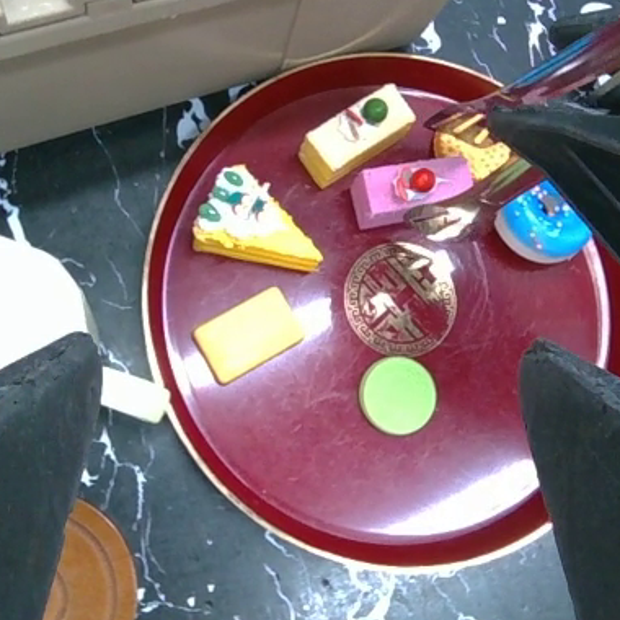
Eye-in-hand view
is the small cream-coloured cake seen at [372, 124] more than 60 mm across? no
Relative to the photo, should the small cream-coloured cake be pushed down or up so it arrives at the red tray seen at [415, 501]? down
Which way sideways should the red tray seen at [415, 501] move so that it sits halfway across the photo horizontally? left
